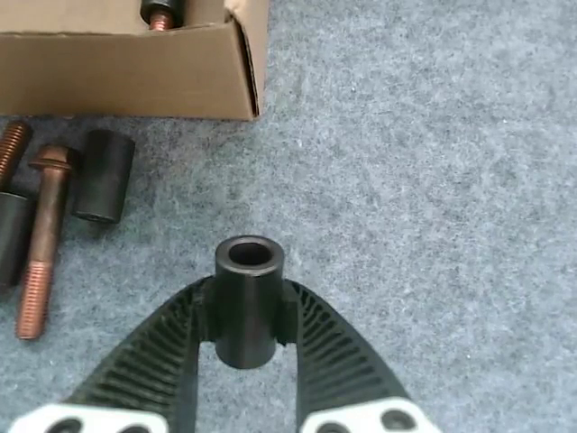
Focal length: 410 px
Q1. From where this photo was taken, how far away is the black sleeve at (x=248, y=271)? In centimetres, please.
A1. 10.6 centimetres

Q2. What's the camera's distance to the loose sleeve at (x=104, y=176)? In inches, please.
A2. 6.5 inches

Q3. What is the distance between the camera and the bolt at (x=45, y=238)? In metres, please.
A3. 0.162 metres

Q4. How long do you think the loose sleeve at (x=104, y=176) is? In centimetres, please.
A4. 3.9 centimetres

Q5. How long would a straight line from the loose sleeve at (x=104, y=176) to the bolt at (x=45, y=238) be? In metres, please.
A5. 0.033 metres

